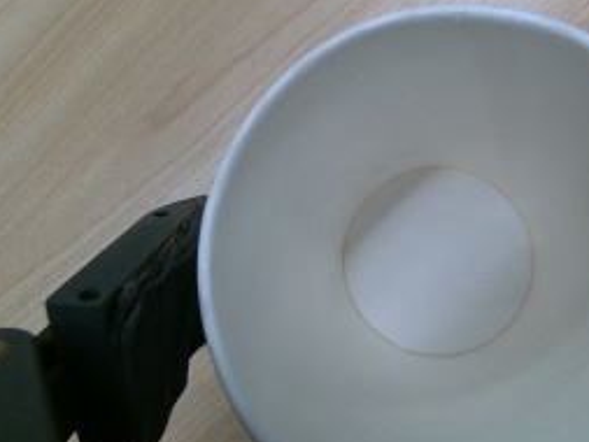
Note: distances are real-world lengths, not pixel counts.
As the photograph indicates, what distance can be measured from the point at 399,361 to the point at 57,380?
0.259 feet

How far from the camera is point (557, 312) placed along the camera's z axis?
10.4 cm

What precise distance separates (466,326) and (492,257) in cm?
2.0

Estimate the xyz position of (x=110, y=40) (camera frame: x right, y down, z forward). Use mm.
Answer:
(-56, -56, 166)

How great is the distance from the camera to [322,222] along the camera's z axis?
0.390 ft

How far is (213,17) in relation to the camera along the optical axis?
0.160 meters

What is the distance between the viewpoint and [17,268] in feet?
0.549

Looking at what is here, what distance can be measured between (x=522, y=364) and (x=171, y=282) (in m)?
0.073

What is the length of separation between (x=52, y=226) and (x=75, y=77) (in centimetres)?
4.6

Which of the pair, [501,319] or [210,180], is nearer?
[501,319]

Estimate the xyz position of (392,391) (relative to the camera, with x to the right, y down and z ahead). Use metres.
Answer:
(0.020, 0.035, 0.102)

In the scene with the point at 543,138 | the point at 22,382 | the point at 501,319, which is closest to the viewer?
the point at 22,382

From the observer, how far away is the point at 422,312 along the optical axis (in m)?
0.138

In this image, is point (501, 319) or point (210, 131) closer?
point (501, 319)

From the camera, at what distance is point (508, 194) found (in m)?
0.129

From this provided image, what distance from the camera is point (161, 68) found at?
0.162m

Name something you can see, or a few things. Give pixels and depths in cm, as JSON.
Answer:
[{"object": "empty cup", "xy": [473, 275], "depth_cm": 13.5}]

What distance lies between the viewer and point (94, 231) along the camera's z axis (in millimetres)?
163
